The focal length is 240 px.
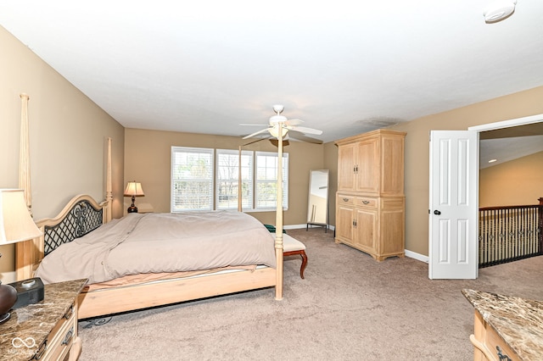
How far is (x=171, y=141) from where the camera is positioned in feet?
17.6

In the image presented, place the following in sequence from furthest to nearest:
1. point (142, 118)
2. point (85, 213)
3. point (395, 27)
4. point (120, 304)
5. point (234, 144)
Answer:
1. point (234, 144)
2. point (142, 118)
3. point (85, 213)
4. point (120, 304)
5. point (395, 27)

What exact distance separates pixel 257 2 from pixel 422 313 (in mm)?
3140

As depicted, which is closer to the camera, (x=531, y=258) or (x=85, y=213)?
(x=85, y=213)

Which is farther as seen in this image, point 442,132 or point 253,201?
point 253,201

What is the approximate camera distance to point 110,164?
3.86 meters

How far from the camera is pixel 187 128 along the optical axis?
16.5 feet

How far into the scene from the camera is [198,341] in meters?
2.04

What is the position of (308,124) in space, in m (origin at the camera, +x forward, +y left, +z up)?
(4.65, -0.72, 1.09)

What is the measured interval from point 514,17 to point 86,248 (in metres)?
3.81

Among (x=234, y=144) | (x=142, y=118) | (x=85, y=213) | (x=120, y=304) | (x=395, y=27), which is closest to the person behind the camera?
(x=395, y=27)

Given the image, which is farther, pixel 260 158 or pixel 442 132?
pixel 260 158

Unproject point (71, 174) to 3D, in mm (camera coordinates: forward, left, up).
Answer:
(2789, 2347, 75)

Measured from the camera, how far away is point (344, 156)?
5.00m

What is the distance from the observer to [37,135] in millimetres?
2158

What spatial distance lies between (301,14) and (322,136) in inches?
173

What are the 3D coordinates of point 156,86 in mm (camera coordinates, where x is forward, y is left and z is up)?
(2809, 1360, 1119)

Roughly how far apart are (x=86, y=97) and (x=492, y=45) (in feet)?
14.5

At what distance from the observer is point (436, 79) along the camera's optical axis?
8.42 ft

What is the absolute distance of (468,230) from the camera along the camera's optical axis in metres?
3.43

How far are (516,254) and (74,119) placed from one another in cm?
753

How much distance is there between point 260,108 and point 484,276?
410 cm

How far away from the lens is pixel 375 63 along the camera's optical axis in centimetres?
223
